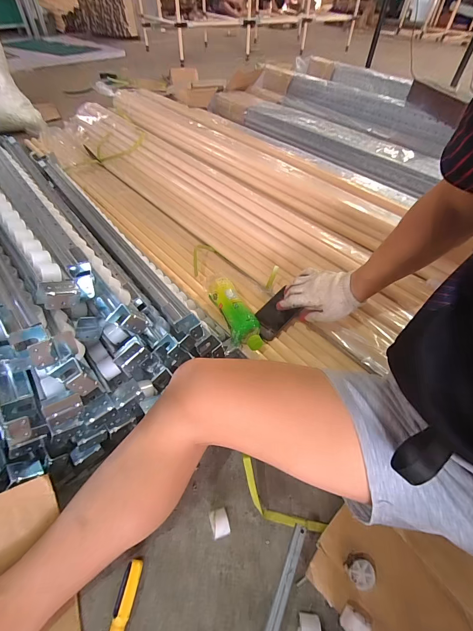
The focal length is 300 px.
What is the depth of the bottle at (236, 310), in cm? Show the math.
Edges: (217, 278), (255, 351)
Real span ~ 18.6 cm
Span in pixels = sqrt((255 - 217)**2 + (351 - 278)**2) = 82 px
Distance = focal length * real span / span in pixels = 300 * 18.6 / 82 = 68.0 cm
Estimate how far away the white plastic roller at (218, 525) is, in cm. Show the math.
Edges: (216, 509), (223, 537)
Real span ~ 4.5 cm
Span in pixels = sqrt((223 - 216)**2 + (537 - 509)**2) = 29 px
Distance = focal length * real span / span in pixels = 300 * 4.5 / 29 = 46.6 cm
